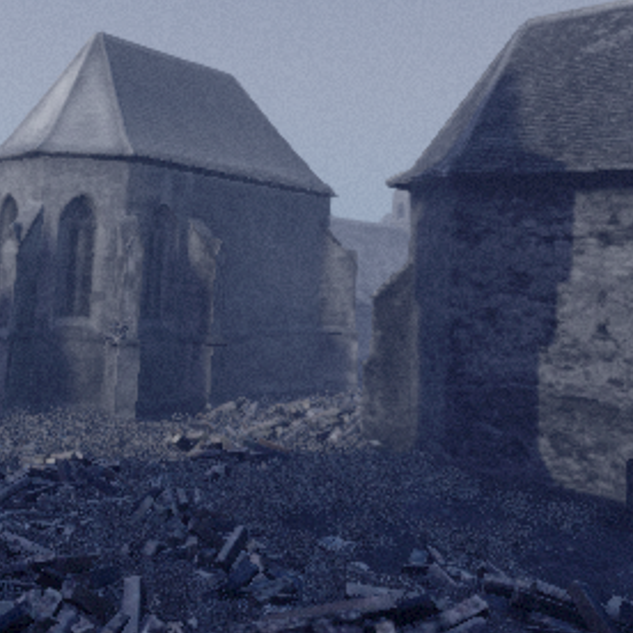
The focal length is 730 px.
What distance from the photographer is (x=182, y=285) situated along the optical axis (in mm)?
22856

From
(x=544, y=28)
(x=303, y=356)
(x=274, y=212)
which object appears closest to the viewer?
(x=544, y=28)

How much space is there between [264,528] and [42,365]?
33.1ft

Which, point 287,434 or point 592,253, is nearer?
point 592,253

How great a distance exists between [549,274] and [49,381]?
525 inches

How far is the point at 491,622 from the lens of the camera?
10.8m

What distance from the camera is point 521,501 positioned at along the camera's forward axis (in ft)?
55.4

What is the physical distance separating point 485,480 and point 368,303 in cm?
3228

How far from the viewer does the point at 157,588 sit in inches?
395

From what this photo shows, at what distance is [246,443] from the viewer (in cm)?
1767

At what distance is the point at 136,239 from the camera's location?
19895 mm

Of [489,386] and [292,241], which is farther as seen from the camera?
[292,241]

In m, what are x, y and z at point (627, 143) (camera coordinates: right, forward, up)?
(6.15, 15.75, 3.62)

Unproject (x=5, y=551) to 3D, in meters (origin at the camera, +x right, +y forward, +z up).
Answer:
(-4.46, 10.59, -3.29)

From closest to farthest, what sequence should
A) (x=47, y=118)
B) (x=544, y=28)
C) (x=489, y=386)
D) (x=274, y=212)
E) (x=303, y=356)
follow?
(x=489, y=386), (x=544, y=28), (x=47, y=118), (x=274, y=212), (x=303, y=356)

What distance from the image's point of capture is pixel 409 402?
69.4 feet

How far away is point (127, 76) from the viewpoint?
22733 mm

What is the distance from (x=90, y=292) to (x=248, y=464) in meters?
7.68

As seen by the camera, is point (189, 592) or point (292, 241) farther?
point (292, 241)

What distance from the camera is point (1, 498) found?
12.9m

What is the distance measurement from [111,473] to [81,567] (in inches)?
169

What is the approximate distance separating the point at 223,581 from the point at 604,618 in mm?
4833

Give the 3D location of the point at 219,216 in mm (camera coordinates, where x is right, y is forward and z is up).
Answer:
(-3268, 23884, 3326)
